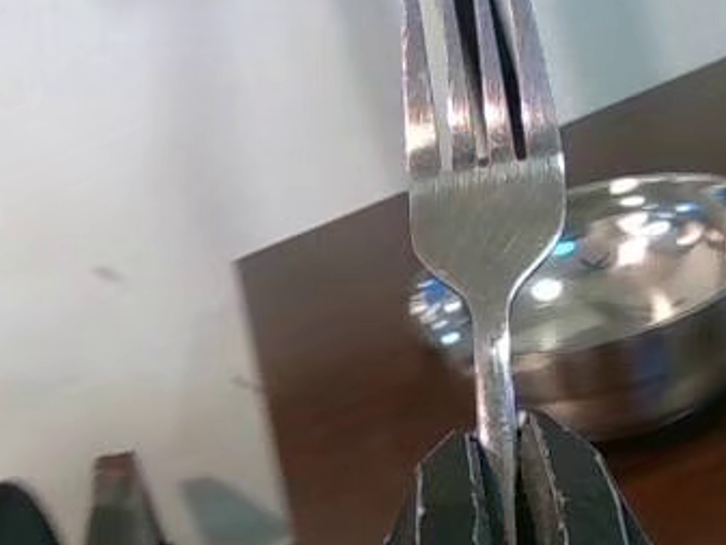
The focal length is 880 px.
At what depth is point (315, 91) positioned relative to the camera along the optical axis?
895 mm

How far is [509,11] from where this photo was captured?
13.8 centimetres

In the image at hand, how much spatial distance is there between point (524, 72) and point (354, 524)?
0.26m

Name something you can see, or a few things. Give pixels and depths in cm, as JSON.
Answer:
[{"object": "bowl", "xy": [636, 283], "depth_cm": 37.1}, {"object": "fork", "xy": [481, 188], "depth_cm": 12.7}]

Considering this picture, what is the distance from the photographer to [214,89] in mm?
884

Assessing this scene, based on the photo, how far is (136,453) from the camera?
0.99 metres

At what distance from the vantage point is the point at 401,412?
16.75 inches

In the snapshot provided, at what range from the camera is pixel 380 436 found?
41.3 cm

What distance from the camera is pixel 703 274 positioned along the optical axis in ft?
1.17

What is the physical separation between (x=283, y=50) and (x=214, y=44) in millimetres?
66

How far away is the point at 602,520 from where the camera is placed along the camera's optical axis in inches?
3.17

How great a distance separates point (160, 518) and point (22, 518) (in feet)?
0.70

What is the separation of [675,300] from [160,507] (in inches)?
31.37

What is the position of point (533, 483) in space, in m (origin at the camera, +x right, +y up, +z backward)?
(0.018, -0.022, -0.089)

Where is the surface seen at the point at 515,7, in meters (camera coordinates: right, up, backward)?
(0.024, 0.041, -0.137)
